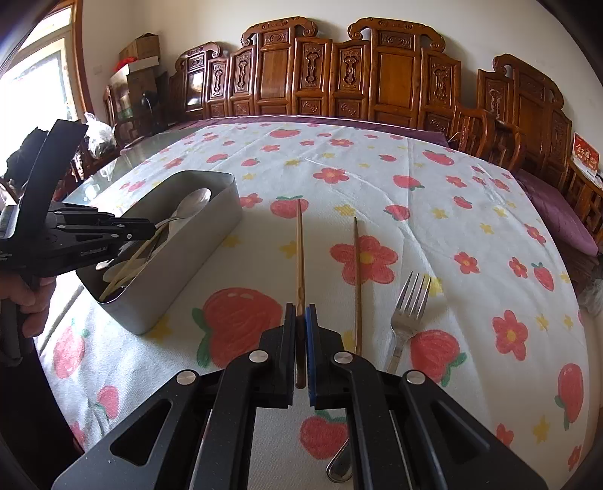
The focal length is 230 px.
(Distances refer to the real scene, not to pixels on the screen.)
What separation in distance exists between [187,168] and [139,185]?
0.409 feet

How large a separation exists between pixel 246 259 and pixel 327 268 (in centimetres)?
8.4

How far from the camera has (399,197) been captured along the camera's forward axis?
30.6cm

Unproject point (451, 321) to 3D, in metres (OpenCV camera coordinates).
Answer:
(0.136, 0.060, 0.170)

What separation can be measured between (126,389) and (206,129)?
80.4 centimetres

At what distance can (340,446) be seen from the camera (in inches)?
4.45

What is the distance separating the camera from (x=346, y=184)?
334 mm

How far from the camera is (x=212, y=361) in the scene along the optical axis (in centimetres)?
16.1

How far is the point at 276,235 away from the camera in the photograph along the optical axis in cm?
26.0

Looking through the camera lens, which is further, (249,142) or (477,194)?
(249,142)

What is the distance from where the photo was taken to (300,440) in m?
0.118

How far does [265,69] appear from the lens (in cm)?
108.2

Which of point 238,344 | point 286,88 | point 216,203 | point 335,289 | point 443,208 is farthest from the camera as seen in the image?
point 286,88

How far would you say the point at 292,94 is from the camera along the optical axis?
1.117 metres

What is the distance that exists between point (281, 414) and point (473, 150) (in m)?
0.889

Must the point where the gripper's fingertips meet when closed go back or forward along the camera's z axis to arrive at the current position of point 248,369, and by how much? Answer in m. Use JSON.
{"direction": "back", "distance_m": 0.058}

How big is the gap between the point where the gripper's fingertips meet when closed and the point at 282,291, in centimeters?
7.9

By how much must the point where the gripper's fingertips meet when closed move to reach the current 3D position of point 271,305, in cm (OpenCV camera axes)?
(-2.6, 0.8, 6.8)

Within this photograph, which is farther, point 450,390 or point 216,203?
point 216,203

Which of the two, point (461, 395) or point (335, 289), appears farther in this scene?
point (335, 289)

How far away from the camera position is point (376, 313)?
0.610 ft

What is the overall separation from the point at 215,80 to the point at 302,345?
1810 millimetres

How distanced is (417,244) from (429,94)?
43.97 inches

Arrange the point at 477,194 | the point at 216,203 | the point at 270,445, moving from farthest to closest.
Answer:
1. the point at 477,194
2. the point at 216,203
3. the point at 270,445

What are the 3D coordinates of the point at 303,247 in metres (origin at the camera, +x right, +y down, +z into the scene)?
(0.004, -0.008, 0.246)

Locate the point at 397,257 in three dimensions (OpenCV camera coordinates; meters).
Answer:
(0.101, 0.003, 0.228)

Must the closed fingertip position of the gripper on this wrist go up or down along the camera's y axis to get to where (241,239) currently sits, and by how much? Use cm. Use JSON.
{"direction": "up", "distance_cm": 5.3}
